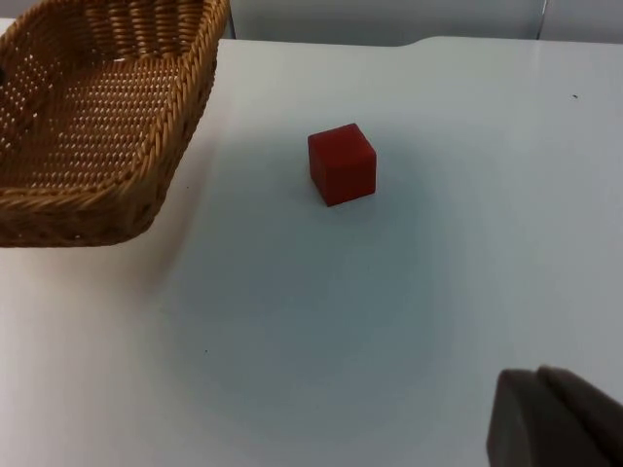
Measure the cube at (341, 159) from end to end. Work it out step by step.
True size ≈ 6.8 cm
Opposite edges: (333, 129), (353, 199)
Size in the image = √((353 - 333)² + (199 - 129)²) = 73 px
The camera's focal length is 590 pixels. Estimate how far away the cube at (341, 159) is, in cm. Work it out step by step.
Distance = focal length · true size / size in the image = 590 · 6.8 / 73 = 55.0 cm
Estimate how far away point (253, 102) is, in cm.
68.0
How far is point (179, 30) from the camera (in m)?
0.577
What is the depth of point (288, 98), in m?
0.680
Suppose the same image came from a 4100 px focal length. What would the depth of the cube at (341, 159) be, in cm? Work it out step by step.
Distance = focal length · true size / size in the image = 4100 · 6.8 / 73 = 381.9 cm
